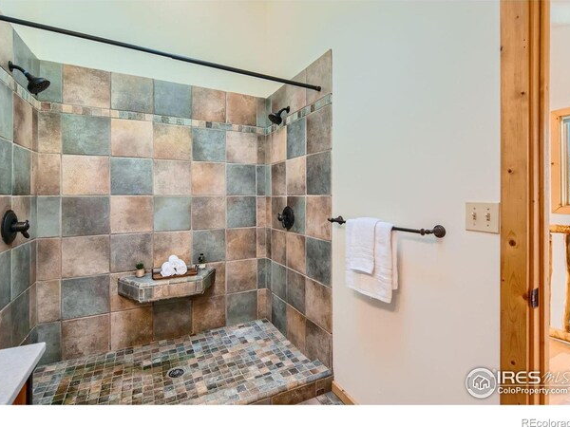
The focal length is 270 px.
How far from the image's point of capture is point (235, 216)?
243 cm

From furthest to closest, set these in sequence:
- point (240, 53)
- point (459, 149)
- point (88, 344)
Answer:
point (240, 53) > point (88, 344) > point (459, 149)

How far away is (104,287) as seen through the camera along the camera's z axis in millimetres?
1998

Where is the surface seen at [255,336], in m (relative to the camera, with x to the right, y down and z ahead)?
(-0.25, 1.03, 2.28)

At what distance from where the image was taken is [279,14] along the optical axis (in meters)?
2.42

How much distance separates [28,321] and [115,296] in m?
0.49

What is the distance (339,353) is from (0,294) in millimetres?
1944

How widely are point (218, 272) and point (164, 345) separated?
0.69 meters

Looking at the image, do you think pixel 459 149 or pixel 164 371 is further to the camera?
pixel 164 371

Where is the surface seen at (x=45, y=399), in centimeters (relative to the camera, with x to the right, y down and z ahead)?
(-138, 107, 153)

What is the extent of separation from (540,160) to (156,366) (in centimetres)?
231

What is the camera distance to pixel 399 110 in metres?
1.31

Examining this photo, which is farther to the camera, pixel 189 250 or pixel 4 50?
pixel 189 250

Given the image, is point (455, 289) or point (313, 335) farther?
point (313, 335)

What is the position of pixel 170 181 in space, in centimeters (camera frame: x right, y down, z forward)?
(-93, -26, 217)

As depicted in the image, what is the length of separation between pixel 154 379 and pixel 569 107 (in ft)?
13.1

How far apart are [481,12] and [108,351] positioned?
2.88 m

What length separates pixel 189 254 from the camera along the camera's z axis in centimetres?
227

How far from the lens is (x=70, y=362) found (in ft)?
6.14

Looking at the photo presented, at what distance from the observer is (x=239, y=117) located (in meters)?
2.42

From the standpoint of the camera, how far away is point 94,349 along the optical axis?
6.47 ft

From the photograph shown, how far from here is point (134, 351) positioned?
6.66 ft

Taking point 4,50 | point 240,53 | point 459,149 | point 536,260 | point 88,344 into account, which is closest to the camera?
point 536,260
